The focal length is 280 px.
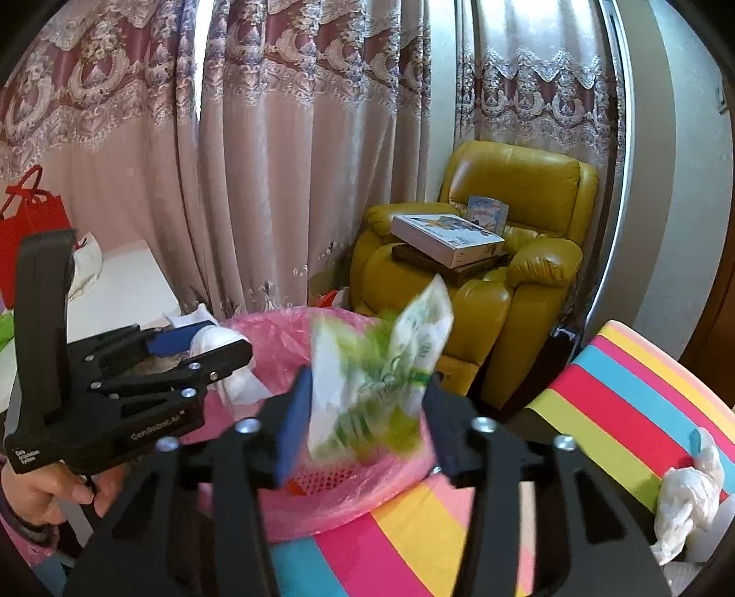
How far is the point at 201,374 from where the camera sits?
13.3cm

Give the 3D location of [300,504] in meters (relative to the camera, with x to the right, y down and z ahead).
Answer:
(-0.040, 0.122, 0.136)

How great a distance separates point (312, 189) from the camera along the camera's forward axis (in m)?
1.09

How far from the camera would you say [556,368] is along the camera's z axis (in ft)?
4.11

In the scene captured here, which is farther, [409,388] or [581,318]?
[581,318]

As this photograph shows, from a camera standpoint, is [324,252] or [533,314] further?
[324,252]

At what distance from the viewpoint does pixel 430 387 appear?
10.6 cm

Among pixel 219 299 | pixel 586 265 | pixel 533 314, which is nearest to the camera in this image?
pixel 533 314

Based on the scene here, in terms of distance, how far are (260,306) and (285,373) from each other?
2.412 ft

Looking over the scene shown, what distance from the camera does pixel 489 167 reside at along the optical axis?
1.25 m

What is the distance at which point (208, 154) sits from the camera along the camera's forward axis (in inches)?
25.12

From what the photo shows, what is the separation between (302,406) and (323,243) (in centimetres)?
122.2

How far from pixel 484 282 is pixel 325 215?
0.72 m

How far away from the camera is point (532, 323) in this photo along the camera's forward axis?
0.77 meters

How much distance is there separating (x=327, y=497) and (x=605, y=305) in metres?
1.61

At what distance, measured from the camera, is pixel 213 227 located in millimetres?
759

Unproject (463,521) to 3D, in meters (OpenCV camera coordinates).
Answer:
(0.068, 0.154, 0.147)

